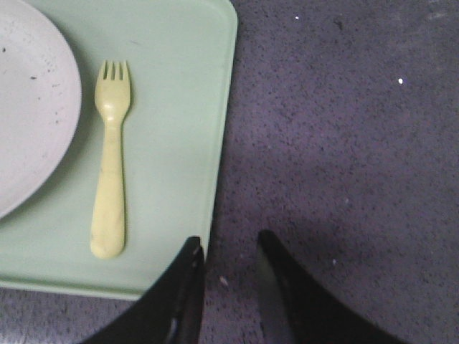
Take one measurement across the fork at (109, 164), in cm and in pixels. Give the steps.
Real size ≈ 15.3 cm
Edge pixels: (107, 257), (113, 62)
Apparent size = √((113 - 107)² + (257 - 62)²) = 195 px
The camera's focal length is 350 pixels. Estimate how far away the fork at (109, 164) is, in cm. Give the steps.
Depth = focal length × real size / apparent size = 350 × 15.3 / 195 = 27.5 cm
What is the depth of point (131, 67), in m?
0.289
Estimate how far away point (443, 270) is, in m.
0.281
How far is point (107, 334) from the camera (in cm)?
6.4
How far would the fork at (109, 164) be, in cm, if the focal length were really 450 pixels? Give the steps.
Depth = focal length × real size / apparent size = 450 × 15.3 / 195 = 35.3 cm
